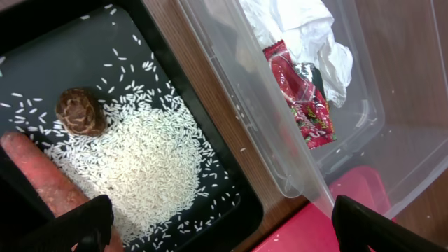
Operator: What is the current distance between the fingertips and the red wrapper at (306, 102)?
Robot: Approximately 17.6 cm.
Operator: From the tips of the fingers, how far forward along the approach axis is the carrot at (59, 192)?
Robot: Approximately 7.7 cm.
Operator: Is the carrot at (59, 192) left or right of the robot hand?
Robot: Left.
